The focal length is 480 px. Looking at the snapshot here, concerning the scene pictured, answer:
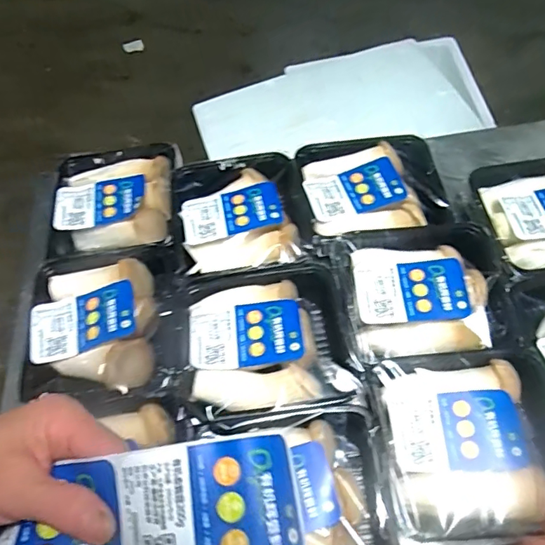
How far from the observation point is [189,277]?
45.8cm

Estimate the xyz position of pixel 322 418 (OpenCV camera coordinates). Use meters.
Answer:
(0.042, 0.122, 0.400)

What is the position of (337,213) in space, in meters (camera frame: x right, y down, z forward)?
(0.069, -0.062, 0.502)

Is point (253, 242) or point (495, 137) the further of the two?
point (495, 137)

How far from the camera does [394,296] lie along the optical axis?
0.45 m

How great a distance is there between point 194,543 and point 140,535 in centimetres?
2.9

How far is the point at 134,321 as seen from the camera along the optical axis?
43.6 centimetres

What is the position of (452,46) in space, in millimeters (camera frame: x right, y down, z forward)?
(492, -617, 1302)

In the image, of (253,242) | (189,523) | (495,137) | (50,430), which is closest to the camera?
(189,523)

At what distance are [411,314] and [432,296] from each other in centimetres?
2.8

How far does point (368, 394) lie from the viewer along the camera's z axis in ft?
1.35

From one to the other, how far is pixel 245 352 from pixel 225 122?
2.619ft

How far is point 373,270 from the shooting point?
1.509 feet

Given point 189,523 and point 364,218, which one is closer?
point 189,523

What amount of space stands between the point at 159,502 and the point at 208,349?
0.20 m

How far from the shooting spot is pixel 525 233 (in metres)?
0.49

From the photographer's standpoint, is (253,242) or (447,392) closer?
(447,392)

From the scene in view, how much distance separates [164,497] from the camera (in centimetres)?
22.5

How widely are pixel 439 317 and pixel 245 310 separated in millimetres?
179

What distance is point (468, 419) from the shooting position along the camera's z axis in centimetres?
38.4

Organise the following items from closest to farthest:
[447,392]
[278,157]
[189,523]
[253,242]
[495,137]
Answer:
[189,523], [447,392], [253,242], [278,157], [495,137]

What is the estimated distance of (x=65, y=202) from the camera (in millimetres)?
530

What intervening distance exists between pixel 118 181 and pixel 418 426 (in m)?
0.40
